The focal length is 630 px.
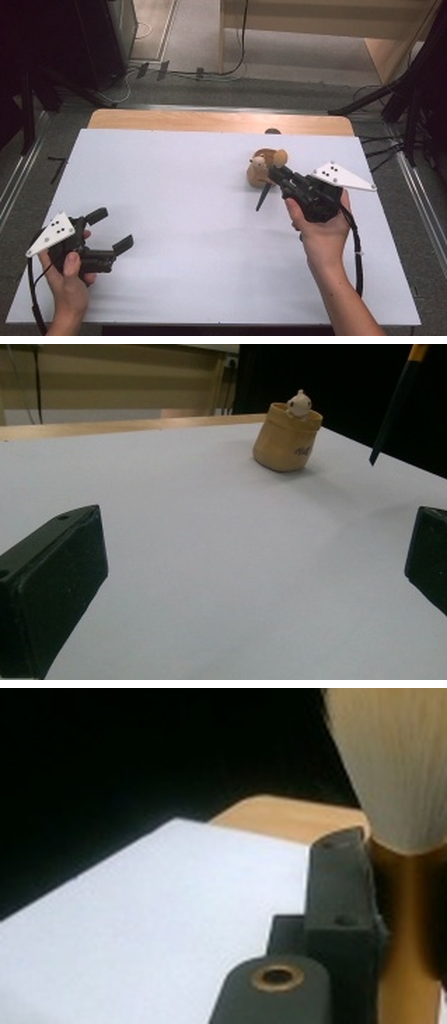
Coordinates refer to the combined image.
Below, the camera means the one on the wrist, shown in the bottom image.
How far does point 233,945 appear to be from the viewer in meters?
0.45

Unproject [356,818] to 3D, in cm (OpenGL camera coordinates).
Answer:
(13.0, 3.7, -60.1)

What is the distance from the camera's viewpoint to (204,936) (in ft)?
1.53

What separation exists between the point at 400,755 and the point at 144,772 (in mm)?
1278

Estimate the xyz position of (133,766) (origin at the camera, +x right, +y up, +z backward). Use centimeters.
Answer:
(-16.9, 17.3, -131.3)

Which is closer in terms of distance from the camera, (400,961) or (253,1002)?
(253,1002)

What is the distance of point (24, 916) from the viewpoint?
57.3 cm

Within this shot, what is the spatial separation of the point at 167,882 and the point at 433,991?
46.6 centimetres

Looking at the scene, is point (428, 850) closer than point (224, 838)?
Yes

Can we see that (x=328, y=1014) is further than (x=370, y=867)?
No

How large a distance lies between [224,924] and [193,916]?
3.4 centimetres

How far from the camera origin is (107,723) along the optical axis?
1260 mm

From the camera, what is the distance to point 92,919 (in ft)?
1.76

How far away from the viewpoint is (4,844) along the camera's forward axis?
3.774ft

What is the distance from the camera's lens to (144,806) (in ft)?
4.42

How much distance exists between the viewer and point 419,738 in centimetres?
7.9

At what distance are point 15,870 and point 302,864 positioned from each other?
0.77m
